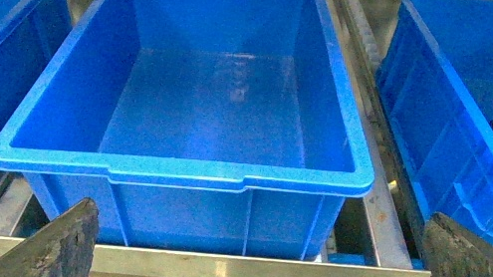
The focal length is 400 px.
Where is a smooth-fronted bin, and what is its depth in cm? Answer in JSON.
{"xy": [193, 108], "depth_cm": 67.6}
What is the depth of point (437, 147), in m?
0.48
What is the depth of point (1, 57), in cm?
53.8
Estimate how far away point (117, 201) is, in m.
0.40
